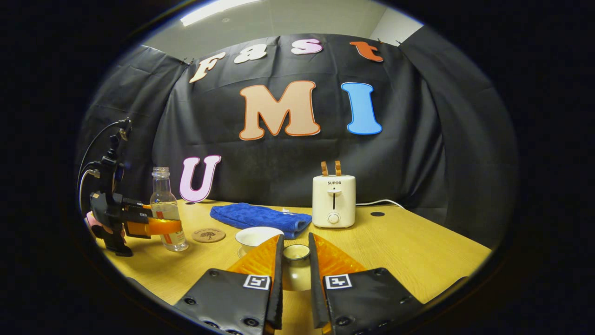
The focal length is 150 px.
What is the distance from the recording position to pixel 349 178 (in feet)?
1.302

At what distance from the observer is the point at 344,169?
0.638 meters

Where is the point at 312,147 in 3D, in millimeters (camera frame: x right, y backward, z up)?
(65, -656, 120)

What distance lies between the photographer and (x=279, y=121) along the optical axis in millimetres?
652

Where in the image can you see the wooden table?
(418, 251)

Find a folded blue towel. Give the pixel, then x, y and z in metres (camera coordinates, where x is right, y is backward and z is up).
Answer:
(260, 217), at (-0.121, -0.450, -0.168)

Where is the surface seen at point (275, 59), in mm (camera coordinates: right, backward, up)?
(-138, -660, 768)

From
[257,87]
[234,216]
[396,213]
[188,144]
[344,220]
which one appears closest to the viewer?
[344,220]

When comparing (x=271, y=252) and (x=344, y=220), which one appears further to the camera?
(x=344, y=220)

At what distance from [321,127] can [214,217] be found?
60.9cm

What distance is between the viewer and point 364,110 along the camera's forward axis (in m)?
0.596

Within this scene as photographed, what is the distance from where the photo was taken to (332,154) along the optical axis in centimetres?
65.2

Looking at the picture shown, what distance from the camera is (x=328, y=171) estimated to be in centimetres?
64.7

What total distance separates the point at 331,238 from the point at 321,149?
0.435 meters

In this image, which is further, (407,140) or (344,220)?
(407,140)

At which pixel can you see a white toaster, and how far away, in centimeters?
[333,200], 40.2 centimeters

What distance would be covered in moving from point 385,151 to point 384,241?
0.448m

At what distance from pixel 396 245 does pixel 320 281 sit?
0.295 metres

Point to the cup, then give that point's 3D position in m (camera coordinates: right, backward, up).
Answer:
(255, 235), at (-0.086, -0.267, -0.148)

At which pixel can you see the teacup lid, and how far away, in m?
(296,274), 0.094 m

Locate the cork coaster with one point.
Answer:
(209, 235)

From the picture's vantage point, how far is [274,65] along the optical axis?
65.8 centimetres

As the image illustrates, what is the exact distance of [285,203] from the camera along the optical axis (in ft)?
2.348
